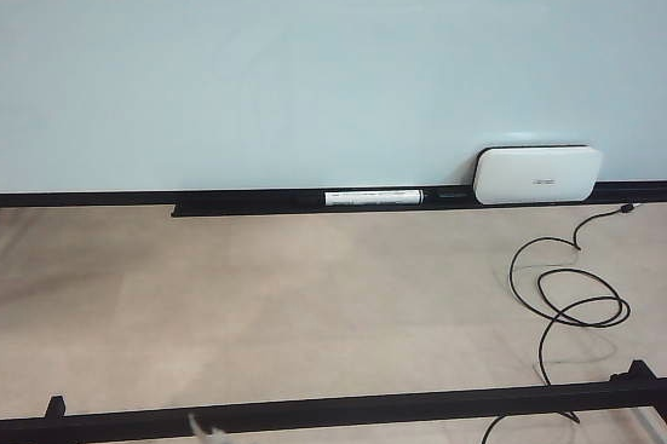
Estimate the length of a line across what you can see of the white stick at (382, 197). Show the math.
Actual size: about 10.8 cm
Edges: (325, 198), (423, 197)
Apparent size = sqrt((423 - 325)^2 + (198 - 197)^2) = 98 px
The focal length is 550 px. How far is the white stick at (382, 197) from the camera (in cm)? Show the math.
Depth = focal length * actual size / apparent size = 550 * 10.8 / 98 = 60.6 cm
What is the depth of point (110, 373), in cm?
130.8
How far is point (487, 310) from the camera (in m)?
1.494
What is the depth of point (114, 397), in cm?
124.6
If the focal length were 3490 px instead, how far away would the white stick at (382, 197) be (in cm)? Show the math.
Depth = focal length * actual size / apparent size = 3490 * 10.8 / 98 = 384.6 cm
